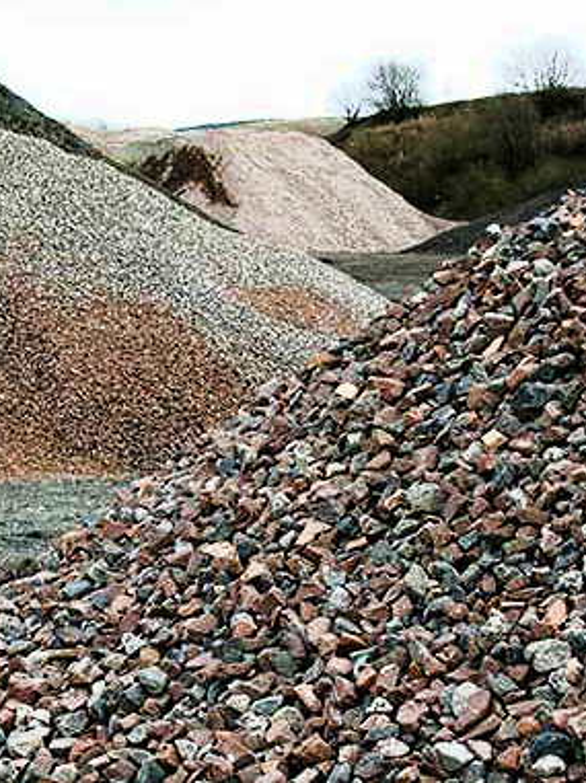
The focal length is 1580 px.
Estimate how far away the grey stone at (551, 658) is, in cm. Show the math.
Edge pixels: (525, 655), (571, 655)
Real span ~ 12.5 cm
Span in the image = 571 - 525 = 46 px
Depth = focal length * real span / span in the image = 1580 * 12.5 / 46 = 429.3 cm
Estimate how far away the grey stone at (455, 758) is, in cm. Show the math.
Edge pixels: (431, 756), (474, 756)
Real span ~ 11.2 cm
Span in the image = 474 - 431 = 43 px
Depth = focal length * real span / span in the image = 1580 * 11.2 / 43 = 411.5 cm
